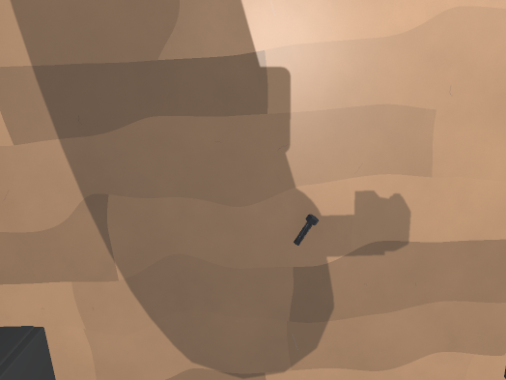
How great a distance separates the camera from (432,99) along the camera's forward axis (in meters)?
0.333

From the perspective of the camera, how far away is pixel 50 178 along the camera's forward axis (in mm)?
361

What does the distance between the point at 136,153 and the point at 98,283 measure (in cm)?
12.7

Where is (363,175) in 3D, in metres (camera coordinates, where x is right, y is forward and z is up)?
(0.093, 0.352, 0.012)

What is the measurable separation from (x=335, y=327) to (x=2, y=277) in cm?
30.4

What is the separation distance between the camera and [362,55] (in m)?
0.325

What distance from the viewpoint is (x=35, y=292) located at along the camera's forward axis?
392mm

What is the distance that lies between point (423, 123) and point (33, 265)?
35.5cm

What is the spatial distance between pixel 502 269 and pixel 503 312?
4.5 centimetres

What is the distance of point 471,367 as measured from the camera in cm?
40.3

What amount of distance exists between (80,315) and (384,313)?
0.281 metres

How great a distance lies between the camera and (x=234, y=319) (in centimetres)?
39.5

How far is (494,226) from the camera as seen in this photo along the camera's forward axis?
0.361 metres

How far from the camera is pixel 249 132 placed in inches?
13.58

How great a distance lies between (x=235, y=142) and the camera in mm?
348

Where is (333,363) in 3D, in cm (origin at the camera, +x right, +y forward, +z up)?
(7.8, 40.5, -16.7)

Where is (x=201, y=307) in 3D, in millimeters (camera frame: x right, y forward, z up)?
(-47, 392, -108)
